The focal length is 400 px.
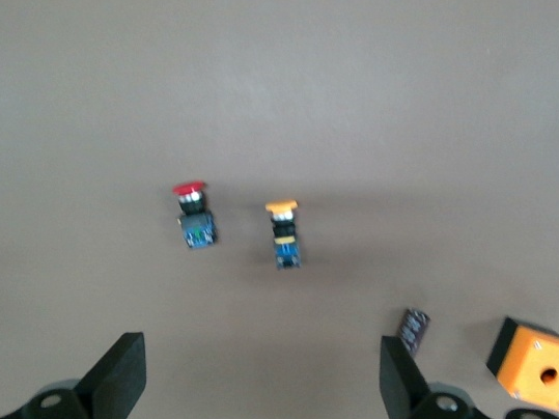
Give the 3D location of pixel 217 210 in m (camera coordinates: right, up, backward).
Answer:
(-0.079, 0.000, -0.513)

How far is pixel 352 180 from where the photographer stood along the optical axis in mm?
499

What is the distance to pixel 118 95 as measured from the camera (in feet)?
1.615

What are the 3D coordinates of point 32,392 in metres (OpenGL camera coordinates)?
(-0.341, -0.253, -0.568)

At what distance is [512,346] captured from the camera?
0.493m

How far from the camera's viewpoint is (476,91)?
47.3 cm

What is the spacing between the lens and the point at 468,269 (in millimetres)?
513

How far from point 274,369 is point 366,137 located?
0.332 m

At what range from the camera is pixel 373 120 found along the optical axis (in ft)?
1.590

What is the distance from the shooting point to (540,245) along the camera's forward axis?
1.651 feet

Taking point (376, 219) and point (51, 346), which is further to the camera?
point (51, 346)

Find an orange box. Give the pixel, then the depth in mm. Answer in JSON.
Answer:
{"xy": [538, 363], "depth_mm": 468}

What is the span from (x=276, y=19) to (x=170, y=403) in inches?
20.65

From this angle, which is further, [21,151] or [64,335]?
[64,335]

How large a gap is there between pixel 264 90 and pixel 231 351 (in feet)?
1.127

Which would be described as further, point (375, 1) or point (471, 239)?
point (471, 239)

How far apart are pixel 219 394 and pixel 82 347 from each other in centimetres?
19.6

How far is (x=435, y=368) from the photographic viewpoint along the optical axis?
0.539m
